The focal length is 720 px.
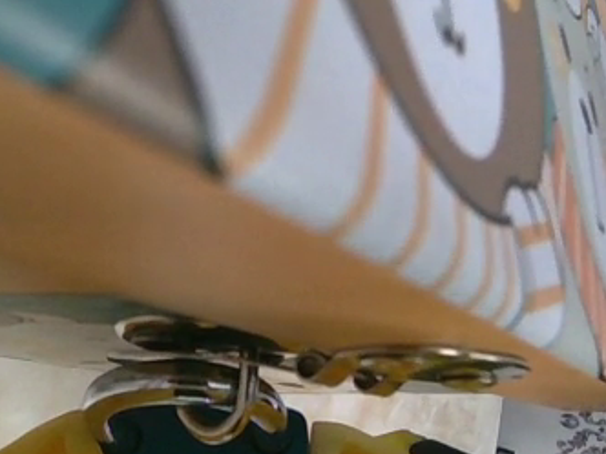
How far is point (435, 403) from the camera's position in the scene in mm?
446

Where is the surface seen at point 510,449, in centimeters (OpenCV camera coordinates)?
(18.6, 20.2, 69.1)

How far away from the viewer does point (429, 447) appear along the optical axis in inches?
5.30

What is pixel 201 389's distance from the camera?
0.078 metres

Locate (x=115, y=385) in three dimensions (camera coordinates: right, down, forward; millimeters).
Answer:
(-22, 18, 82)

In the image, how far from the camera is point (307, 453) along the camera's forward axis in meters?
0.084

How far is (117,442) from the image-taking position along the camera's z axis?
8.2 centimetres

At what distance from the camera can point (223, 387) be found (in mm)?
78

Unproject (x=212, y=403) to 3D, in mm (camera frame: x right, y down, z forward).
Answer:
(-10, 20, 79)

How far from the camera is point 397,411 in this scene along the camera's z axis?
38.3 cm

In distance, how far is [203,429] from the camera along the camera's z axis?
0.080 metres

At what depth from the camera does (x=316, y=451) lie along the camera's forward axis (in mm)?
85
